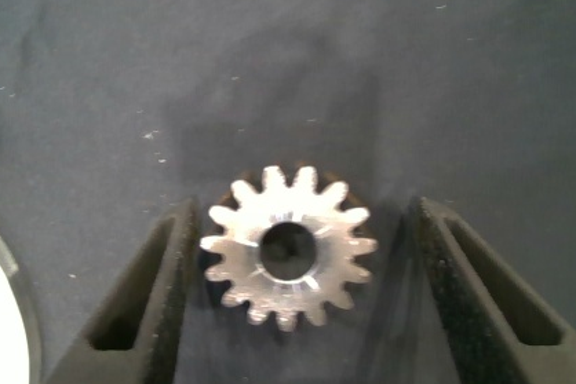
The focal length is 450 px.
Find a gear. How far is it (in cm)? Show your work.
Pixel: (287, 214)
Endpoints: (274, 311), (307, 166)
Span in the image = sqrt((307 - 274)^2 + (311 - 166)^2) = 149 px
Physical span: about 3.8 cm
Distance from the camera = focal length * physical span / span in the image = 450 * 3.8 / 149 = 11.5 cm
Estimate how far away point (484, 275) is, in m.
0.096
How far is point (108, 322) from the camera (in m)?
0.084
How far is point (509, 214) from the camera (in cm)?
12.9
